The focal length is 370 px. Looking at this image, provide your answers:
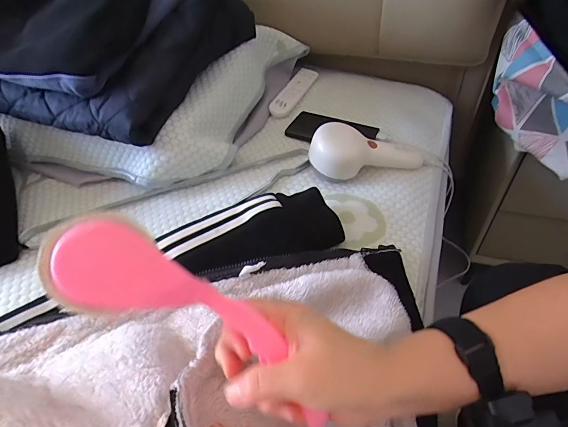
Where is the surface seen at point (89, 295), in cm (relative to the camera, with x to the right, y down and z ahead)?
(-8.6, 3.7, 17.0)

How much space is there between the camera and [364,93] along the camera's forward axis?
2.348ft

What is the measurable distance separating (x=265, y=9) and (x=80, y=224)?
80.9cm

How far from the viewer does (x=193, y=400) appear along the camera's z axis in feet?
0.806

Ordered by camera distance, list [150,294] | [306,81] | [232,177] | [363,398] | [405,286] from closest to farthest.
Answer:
[150,294]
[363,398]
[405,286]
[232,177]
[306,81]

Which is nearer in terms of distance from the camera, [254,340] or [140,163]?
[254,340]

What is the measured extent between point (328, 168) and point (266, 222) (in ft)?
0.456

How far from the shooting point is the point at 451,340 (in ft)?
0.782

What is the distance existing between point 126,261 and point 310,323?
0.123 m

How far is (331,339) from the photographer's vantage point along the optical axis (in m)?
0.235

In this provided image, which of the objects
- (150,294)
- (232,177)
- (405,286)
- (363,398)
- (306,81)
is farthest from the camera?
(306,81)

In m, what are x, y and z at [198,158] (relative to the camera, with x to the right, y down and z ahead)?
(-0.117, -0.075, 0.534)

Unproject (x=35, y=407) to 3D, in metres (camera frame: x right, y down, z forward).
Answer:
(-0.158, 0.125, 0.243)

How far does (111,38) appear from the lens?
0.504 m

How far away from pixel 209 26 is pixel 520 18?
0.479m

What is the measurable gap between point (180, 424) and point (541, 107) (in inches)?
25.61

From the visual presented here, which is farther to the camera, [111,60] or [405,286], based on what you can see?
[111,60]

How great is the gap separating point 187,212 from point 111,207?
0.379 ft

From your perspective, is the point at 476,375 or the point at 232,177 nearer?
the point at 476,375

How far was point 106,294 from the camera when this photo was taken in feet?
0.568

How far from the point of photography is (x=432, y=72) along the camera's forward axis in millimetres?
691

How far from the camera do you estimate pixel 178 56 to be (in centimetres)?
53.8

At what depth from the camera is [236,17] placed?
607mm
